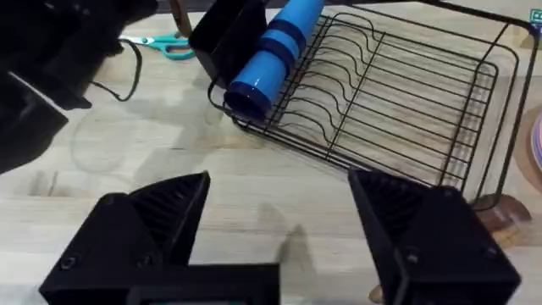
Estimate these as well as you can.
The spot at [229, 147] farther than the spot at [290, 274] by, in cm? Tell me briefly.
The spot at [229, 147] is 9.0 centimetres farther back.
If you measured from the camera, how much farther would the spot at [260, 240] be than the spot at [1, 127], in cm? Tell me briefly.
That's about 21.1 centimetres.
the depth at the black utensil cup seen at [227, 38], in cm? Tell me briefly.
Approximately 45.8 centimetres.
